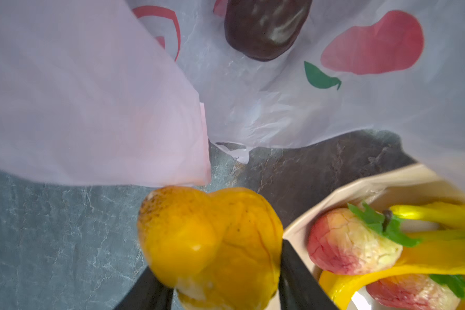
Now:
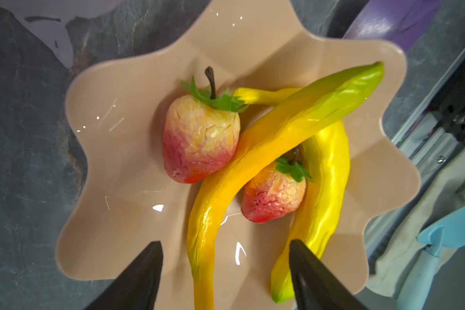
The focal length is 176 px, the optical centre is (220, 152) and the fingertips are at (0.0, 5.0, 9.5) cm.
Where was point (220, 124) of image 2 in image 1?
[390, 252]
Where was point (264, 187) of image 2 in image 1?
[411, 288]
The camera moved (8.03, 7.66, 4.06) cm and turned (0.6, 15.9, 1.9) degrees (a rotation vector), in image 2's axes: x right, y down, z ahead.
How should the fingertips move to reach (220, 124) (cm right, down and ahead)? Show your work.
Same point in image 1: (390, 252)
Lens distortion: small, but non-square pixels can throw off triangulation
Depth by eye ≈ 10.3 cm
Right of the camera = (x - centre x) × depth / focal length = (220 - 220) × 10.3 / 176 = 0.0 cm
Down from the camera = (y - centre y) × depth / focal length = (124 - 152) × 10.3 / 176 = -1.6 cm
From the fingertips = (right, down, depth) - fingertips = (0.0, -1.6, 10.3) - (0.0, 5.0, 9.5) = (0.0, -6.6, 0.8) cm
Would the fingertips close on that exact spot? no
